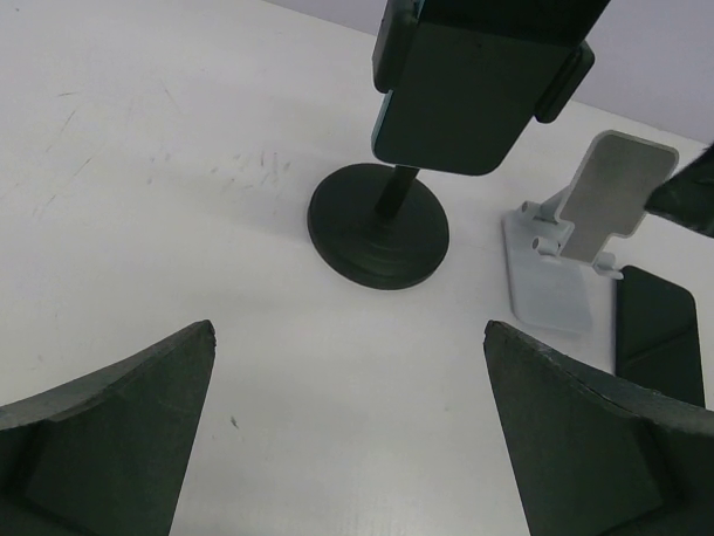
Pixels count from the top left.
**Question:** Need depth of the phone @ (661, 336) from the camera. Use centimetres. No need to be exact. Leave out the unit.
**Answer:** 37

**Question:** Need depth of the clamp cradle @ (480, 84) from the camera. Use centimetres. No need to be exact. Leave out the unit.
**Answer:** 20

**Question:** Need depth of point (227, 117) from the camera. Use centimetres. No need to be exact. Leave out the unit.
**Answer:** 38

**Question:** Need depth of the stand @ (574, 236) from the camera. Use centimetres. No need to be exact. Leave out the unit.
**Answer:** 33

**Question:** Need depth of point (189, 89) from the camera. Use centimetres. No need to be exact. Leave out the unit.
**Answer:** 39

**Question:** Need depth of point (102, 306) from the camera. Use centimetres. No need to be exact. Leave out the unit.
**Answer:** 28

